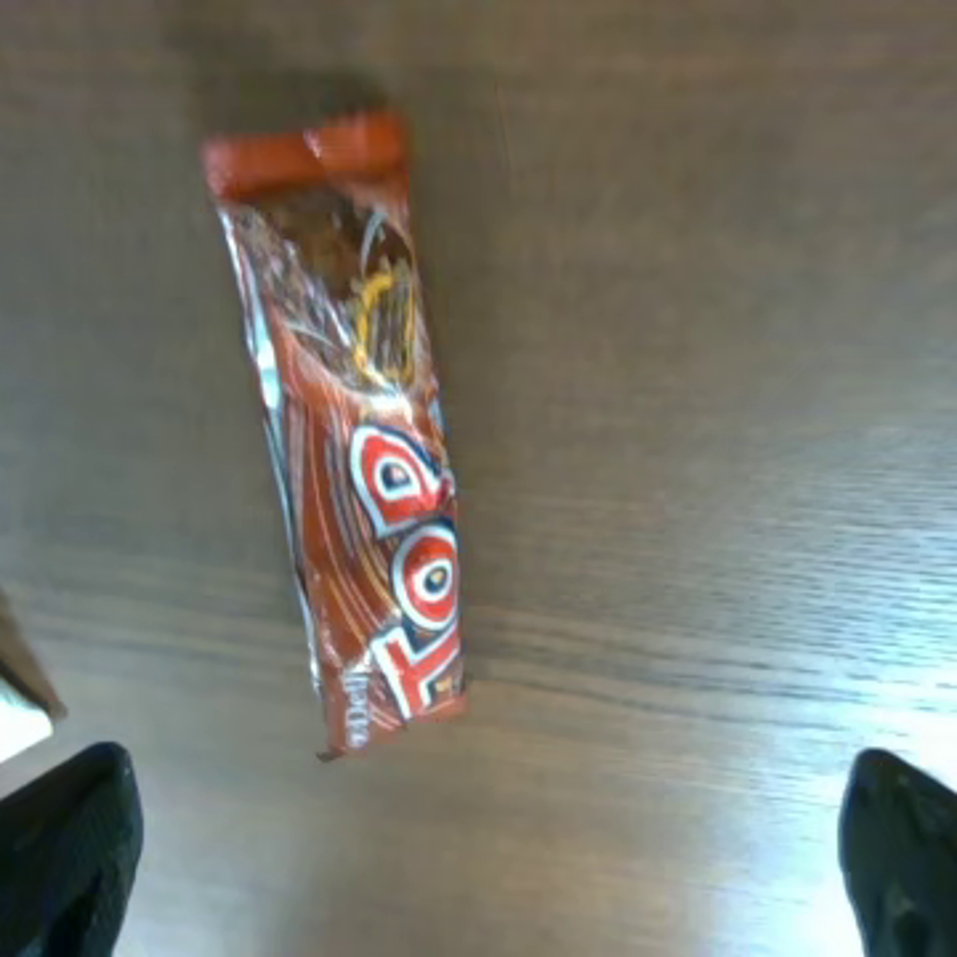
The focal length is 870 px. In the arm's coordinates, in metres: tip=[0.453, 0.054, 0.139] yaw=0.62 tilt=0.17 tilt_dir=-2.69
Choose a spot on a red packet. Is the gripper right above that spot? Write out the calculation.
Red packet: at (309, 187)
Where the gripper would land: (583, 389)
Gap right in the image ~ -0.062 m
Gap up in the image ~ 0.053 m
Image right, in the arm's axes = (cos(yaw), sin(yaw)) = (cos(0.62), sin(0.62)) = (0.814, 0.581)
Image up, in the arm's axes = (-sin(yaw), cos(yaw)) = (-0.581, 0.814)
Move = gap right * image right + gap up * image up = -0.062 * (0.814, 0.581) + 0.053 * (-0.581, 0.814) = (-0.081, 0.007) m
Target = tip + move = (0.453, 0.054) + (-0.081, 0.007) = (0.372, 0.061) m
Length of the move = sqrt((-0.081)**2 + 0.007**2) = 0.081 m
Lined up (within 0.02 m)? 0.081 >= 0.02, so no
